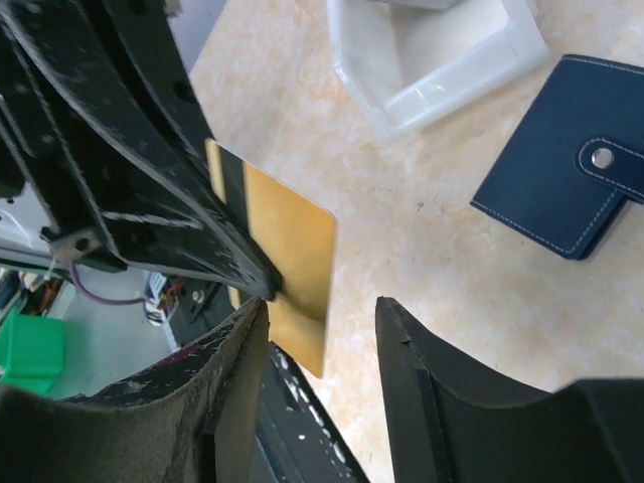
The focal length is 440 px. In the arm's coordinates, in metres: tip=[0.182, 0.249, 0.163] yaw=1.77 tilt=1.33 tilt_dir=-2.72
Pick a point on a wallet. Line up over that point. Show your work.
Wallet: pixel (579, 163)
Where the gripper would land: (323, 304)
Error right in the image ≈ 0.068 m
Error up in the image ≈ 0.082 m
Image right, in the arm's axes = (cos(yaw), sin(yaw)) = (cos(1.77), sin(1.77)) = (-0.198, 0.980)
Image up, in the arm's axes = (-sin(yaw), cos(yaw)) = (-0.980, -0.198)
Move = error right × image right + error up × image up = 0.068 × (-0.198, 0.980) + 0.082 × (-0.980, -0.198) = (-0.094, 0.050) m
New position = tip + move = (0.182, 0.249) + (-0.094, 0.050) = (0.088, 0.299) m
Distance to move = √((-0.094)² + 0.050²) = 0.106 m
Lined up to begin with (within 0.02 m)? 0.106 ≥ 0.02, so no
